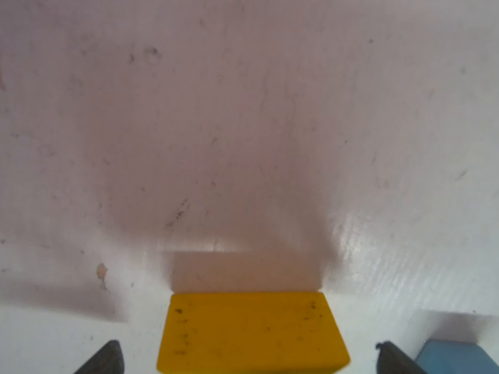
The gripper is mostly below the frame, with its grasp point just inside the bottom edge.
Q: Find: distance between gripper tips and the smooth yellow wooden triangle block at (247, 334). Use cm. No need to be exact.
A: 1 centimeter
